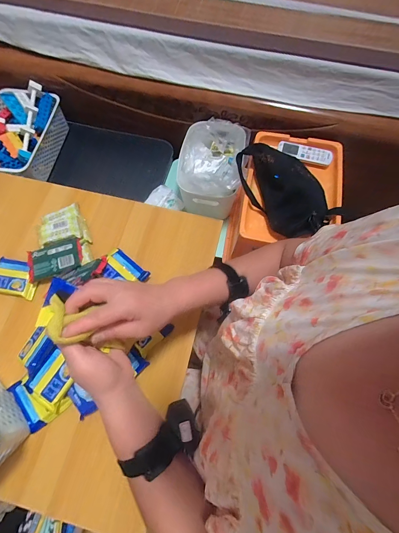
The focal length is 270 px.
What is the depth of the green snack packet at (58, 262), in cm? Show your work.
Edges: (29, 269), (81, 248)
Actual size ≈ 11.7 cm
Size in the image = √((81 - 29)² + (269 - 248)²) = 56 px
Depth = focal length × actual size / size in the image = 270 × 11.7 / 56 = 56.4 cm
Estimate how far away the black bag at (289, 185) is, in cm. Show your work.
Edges: (243, 148), (316, 231)
Actual size ≈ 26.9 cm
Size in the image = √((316 - 243)² + (231 - 148)²) = 111 px
Depth = focal length × actual size / size in the image = 270 × 26.9 / 111 = 65.4 cm
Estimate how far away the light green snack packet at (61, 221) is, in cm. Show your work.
Edges: (38, 231), (84, 223)
Actual size ≈ 10.2 cm
Size in the image = √((84 - 38)² + (231 - 223)²) = 47 px
Depth = focal length × actual size / size in the image = 270 × 10.2 / 47 = 58.6 cm
